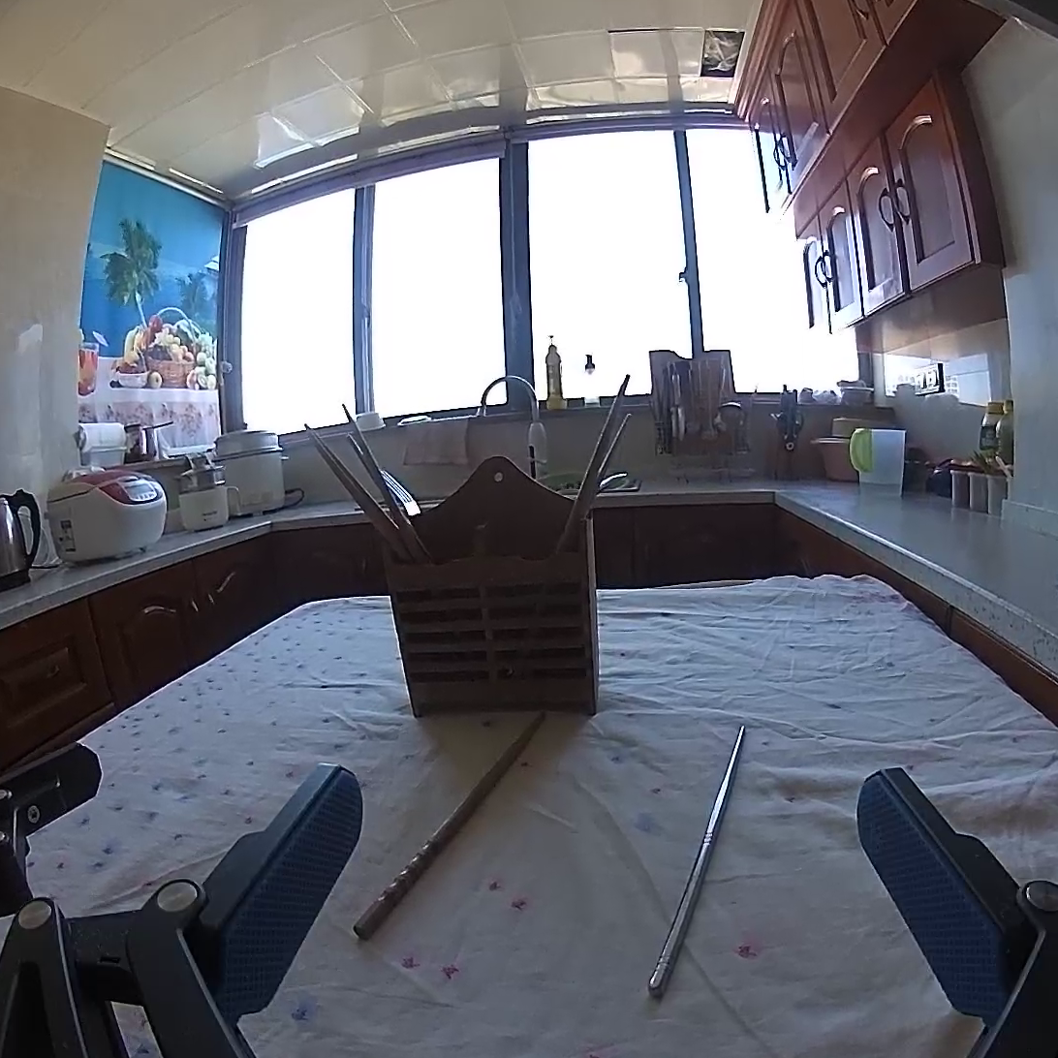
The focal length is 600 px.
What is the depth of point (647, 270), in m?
2.002
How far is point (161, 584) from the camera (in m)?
1.106
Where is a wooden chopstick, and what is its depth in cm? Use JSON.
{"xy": [487, 782], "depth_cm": 33.4}
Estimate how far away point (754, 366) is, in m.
2.045
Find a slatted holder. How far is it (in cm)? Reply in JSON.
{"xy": [493, 620], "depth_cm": 41.4}
